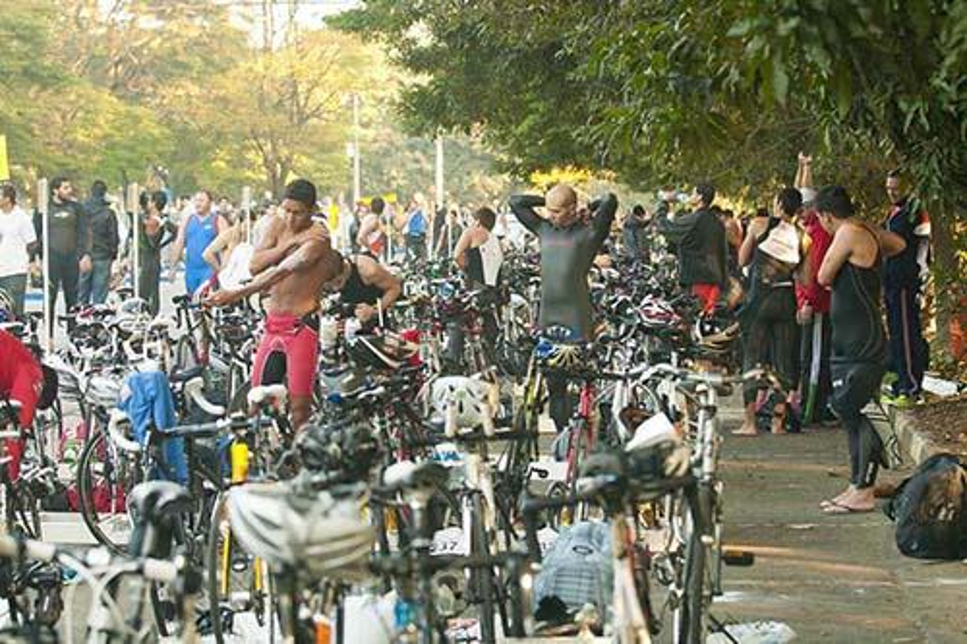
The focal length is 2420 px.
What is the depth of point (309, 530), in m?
5.672
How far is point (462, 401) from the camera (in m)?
10.023
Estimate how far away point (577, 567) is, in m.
8.742
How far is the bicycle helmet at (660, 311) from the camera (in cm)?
1407.0
